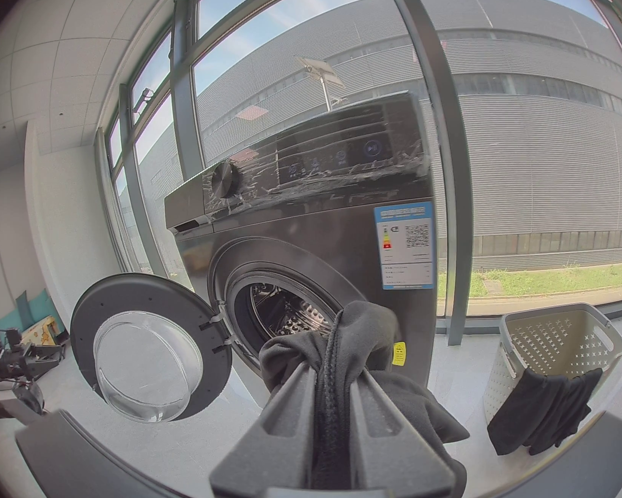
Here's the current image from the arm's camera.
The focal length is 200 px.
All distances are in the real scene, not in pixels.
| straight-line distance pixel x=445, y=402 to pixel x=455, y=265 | 521 mm. |
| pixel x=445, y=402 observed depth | 489 mm. |
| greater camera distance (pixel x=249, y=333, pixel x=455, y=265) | Pixel x=455, y=265. |
